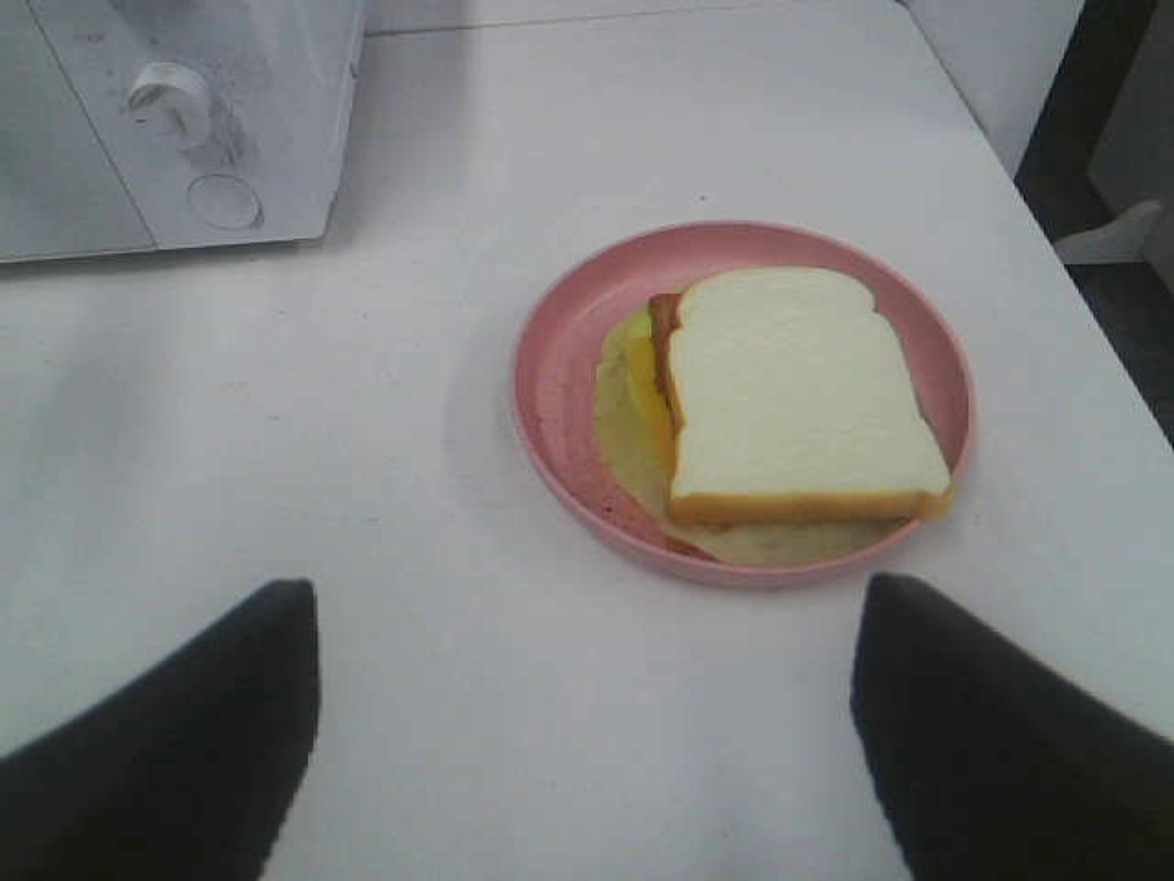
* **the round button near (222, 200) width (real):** 4 cm
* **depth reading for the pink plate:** 46 cm
